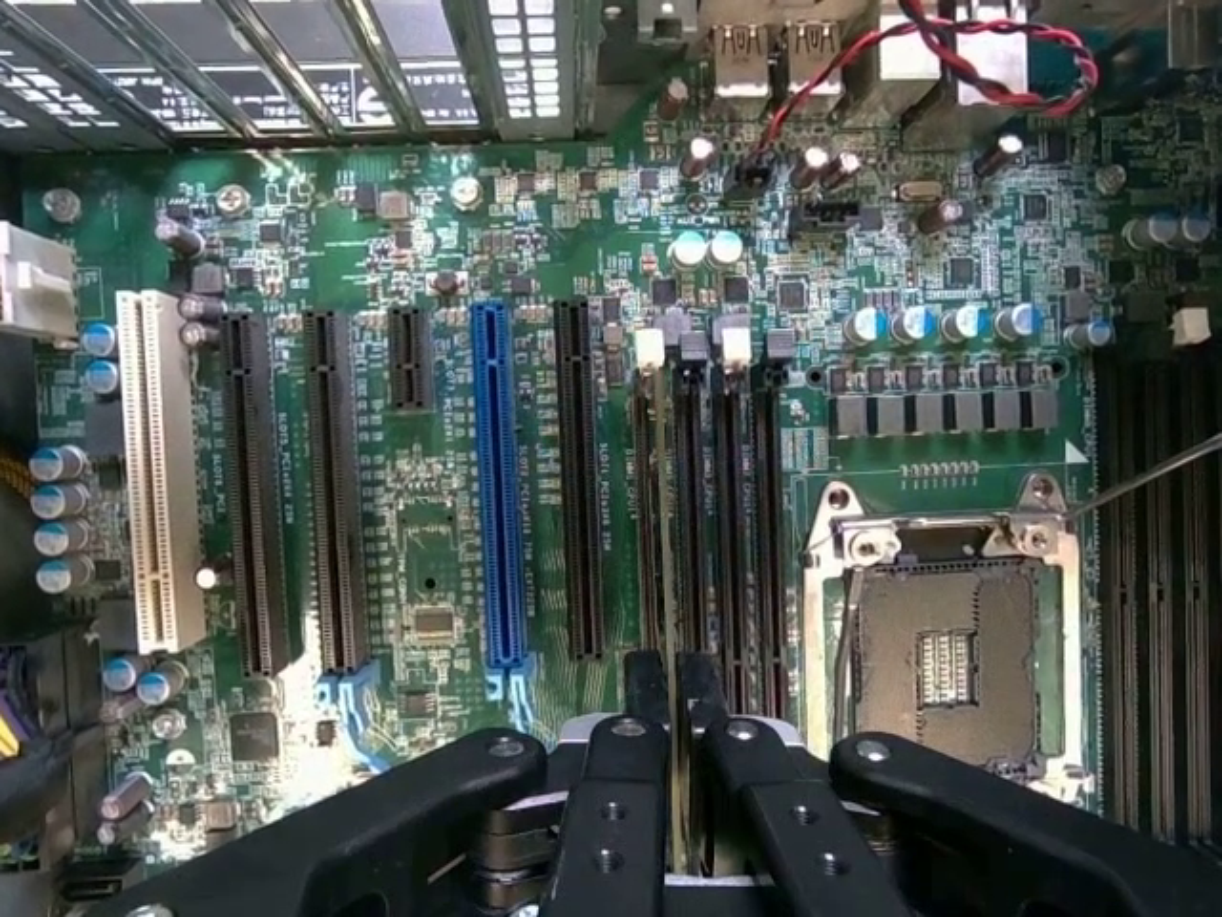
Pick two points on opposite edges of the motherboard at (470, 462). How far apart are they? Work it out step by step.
Physical size ≈ 27.4 cm
Opposite edges: (36, 489), (1094, 424)
Size in the image = √((1094 - 36)² + (489 - 424)²) = 1060 px
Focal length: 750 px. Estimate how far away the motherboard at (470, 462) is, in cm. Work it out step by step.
Depth = focal length · physical size / size in the image = 750 · 27.4 / 1060 = 19.4 cm
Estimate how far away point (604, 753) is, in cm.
10.5
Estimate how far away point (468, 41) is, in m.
0.14
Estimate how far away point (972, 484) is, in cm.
20.2
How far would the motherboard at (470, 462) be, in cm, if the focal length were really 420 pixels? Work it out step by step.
Depth = focal length · physical size / size in the image = 420 · 27.4 / 1060 = 10.9 cm
